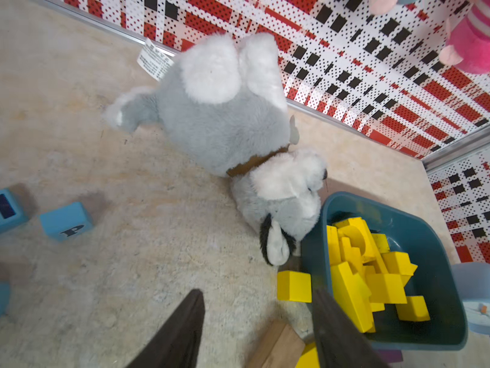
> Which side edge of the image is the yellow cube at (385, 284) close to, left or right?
right
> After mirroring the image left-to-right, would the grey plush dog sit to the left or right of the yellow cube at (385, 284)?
right
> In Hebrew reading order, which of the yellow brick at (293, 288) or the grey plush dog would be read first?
the yellow brick
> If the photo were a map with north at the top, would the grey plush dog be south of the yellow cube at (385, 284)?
no
